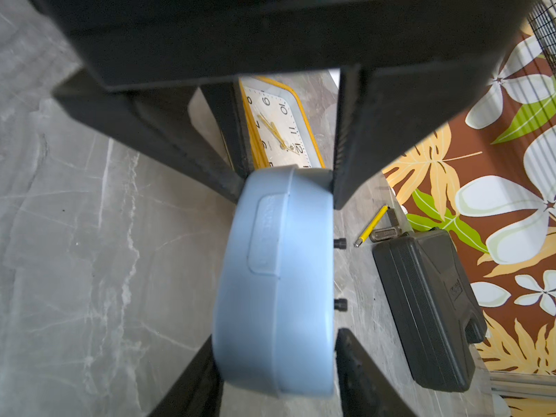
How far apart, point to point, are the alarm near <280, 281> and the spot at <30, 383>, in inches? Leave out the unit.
5.3
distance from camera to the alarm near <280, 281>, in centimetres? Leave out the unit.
7.3
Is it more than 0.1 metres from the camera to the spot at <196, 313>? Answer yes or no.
yes
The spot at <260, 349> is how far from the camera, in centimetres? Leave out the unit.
7.0
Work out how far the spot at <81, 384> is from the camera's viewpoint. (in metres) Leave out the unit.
0.121
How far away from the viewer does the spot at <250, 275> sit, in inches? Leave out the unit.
3.0
